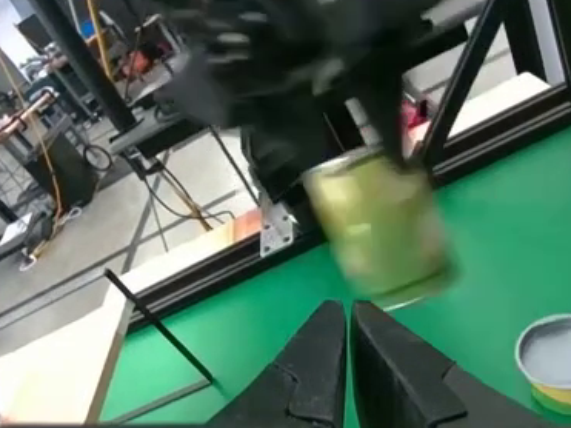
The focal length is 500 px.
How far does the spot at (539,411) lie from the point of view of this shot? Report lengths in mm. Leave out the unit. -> 343
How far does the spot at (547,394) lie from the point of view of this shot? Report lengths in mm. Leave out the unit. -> 330
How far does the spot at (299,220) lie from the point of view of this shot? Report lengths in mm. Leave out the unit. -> 643
